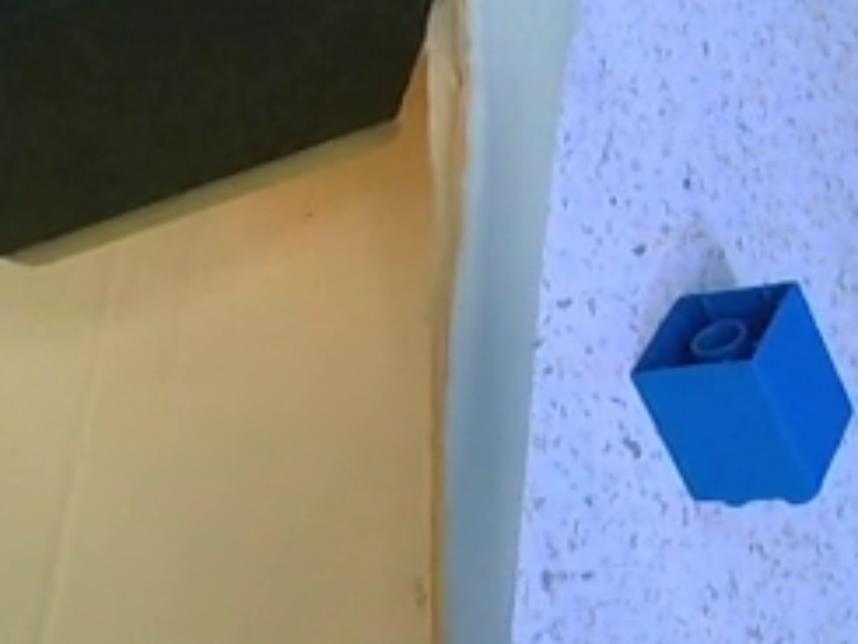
**Question:** From this photo, how wide is the blue cube at pixel (740, 383) (cm)? Roughly is fine. Don't use digits.
**Answer:** Four centimetres.

**Question:** Need depth of the blue cube at pixel (740, 383) from the camera. (in cm) Roughly is fine. Don't use digits.
**Answer:** Thirty centimetres.

